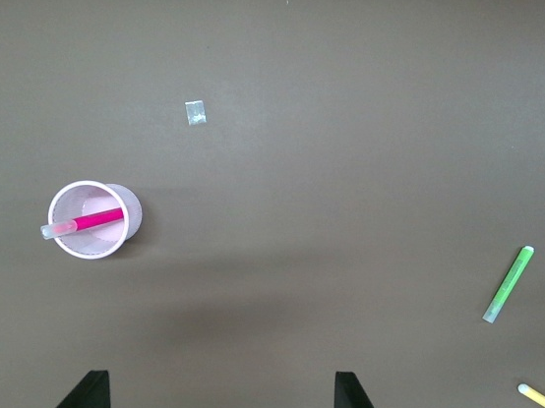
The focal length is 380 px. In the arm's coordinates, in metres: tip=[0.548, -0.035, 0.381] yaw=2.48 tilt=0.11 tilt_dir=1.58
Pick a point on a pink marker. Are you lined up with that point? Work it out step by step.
Pink marker: at (58, 229)
Spot straight below the gripper: (222, 233)
Offset right in the image ≈ -0.185 m
Offset up in the image ≈ 0.027 m
Image right, in the arm's axes = (cos(yaw), sin(yaw)) = (cos(2.48), sin(2.48)) = (-0.789, 0.614)
Image up, in the arm's axes = (-sin(yaw), cos(yaw)) = (-0.614, -0.789)
Move = offset right × image right + offset up × image up = -0.185 × (-0.789, 0.614) + 0.027 × (-0.614, -0.789) = (0.129, -0.135) m
Goal = tip + move = (0.548, -0.035) + (0.129, -0.135) = (0.677, -0.170) m
Length of the move = √(0.129² + (-0.135)²) = 0.187 m
Lined up (within 0.02 m)? 0.187 ≥ 0.02, so no
